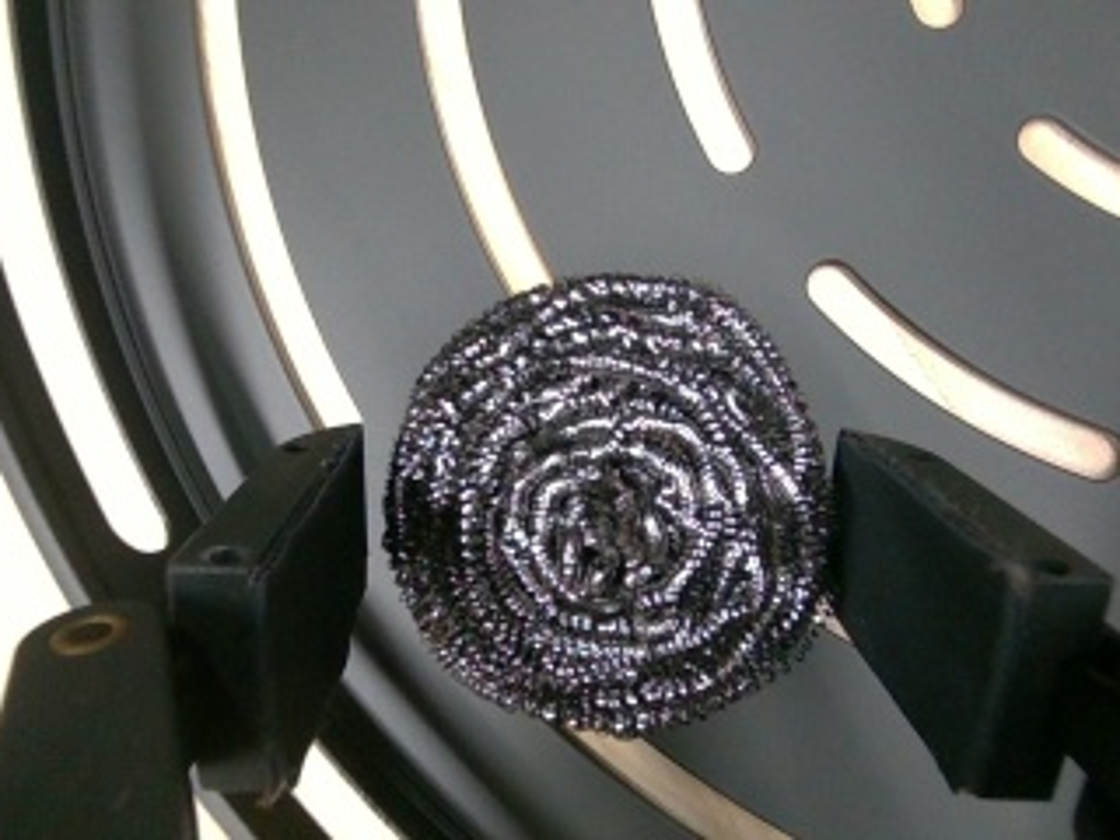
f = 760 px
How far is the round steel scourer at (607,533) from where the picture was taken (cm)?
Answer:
7.8 centimetres
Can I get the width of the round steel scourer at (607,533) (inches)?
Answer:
1.8 inches
